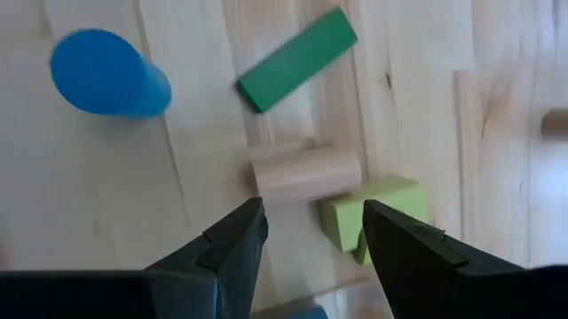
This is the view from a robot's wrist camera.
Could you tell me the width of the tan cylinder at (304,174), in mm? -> 28 millimetres
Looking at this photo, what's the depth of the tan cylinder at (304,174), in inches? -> Looks like 6.4 inches.
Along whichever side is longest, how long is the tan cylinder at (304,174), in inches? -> My estimate is 2.4 inches.
